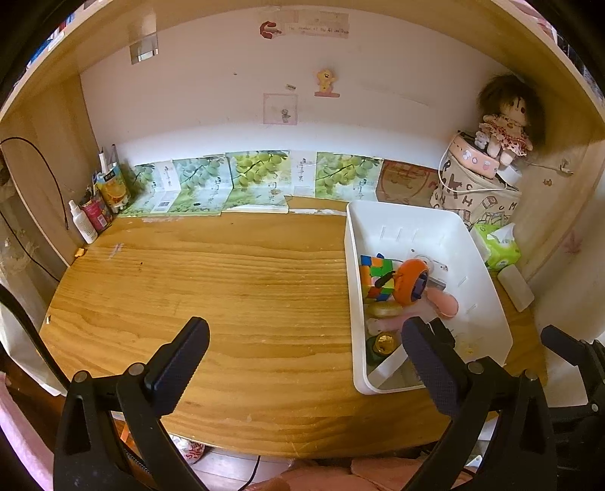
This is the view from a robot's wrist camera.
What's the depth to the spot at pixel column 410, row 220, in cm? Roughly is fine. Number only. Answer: 42
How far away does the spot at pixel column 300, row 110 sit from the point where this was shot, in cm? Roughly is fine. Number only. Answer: 42
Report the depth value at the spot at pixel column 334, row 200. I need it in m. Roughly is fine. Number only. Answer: 0.54
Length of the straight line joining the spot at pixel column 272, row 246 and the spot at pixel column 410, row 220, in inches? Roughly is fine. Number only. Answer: 11
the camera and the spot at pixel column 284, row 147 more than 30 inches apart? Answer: No.
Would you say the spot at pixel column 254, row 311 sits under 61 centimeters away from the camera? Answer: Yes.
